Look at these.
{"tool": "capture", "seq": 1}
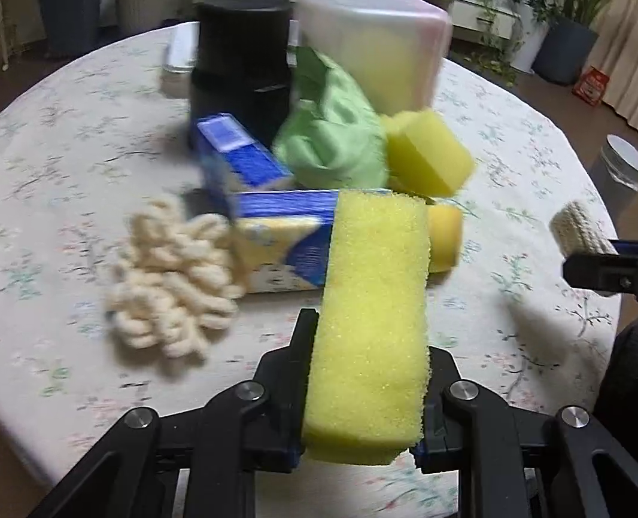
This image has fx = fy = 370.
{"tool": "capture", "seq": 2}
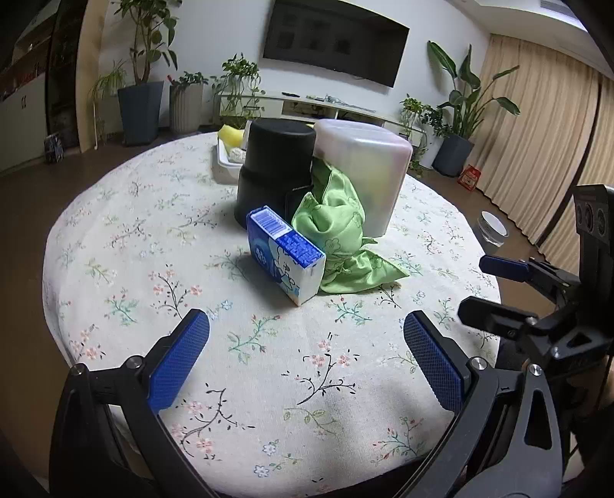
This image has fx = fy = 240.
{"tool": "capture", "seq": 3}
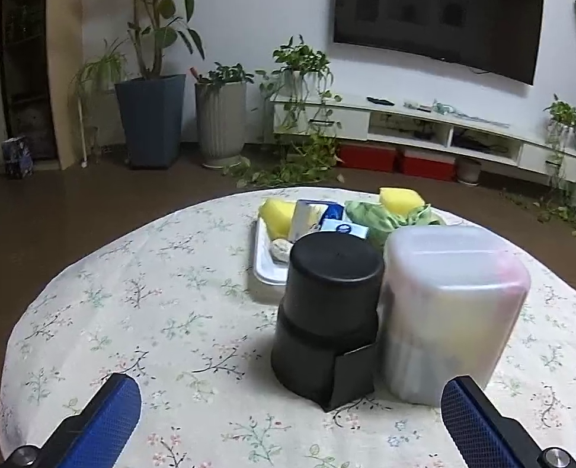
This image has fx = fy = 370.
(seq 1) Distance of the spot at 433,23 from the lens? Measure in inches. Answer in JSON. {"estimate_in": 8.1}
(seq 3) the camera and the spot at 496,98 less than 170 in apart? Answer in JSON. {"estimate": true}
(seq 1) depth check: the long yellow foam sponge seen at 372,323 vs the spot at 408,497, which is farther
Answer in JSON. {"estimate": "spot at 408,497"}
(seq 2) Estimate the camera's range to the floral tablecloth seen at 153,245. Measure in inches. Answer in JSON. {"estimate_in": 8.3}
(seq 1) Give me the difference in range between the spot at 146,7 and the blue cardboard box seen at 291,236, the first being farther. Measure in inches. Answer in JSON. {"estimate_in": 48.6}
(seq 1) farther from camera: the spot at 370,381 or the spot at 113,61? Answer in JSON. {"estimate": "spot at 113,61"}
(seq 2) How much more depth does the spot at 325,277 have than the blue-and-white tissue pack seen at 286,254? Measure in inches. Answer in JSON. {"estimate_in": 1.4}
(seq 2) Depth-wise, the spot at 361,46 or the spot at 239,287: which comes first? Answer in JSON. {"estimate": "spot at 239,287"}
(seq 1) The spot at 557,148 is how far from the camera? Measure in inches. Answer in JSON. {"estimate_in": 14.3}
